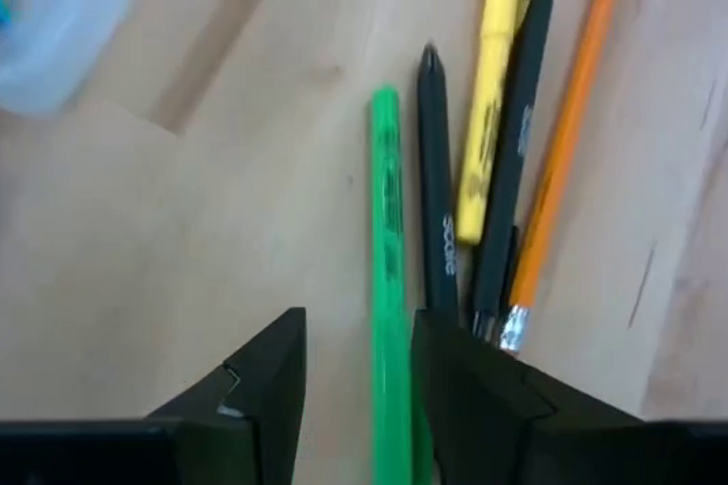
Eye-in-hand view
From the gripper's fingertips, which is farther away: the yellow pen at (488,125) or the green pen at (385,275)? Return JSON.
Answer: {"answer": "yellow pen"}
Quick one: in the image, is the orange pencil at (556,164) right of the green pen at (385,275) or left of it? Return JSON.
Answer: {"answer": "right"}
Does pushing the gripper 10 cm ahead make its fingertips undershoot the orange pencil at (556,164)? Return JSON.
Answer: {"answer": false}
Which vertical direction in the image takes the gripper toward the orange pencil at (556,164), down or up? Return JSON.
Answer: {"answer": "up"}
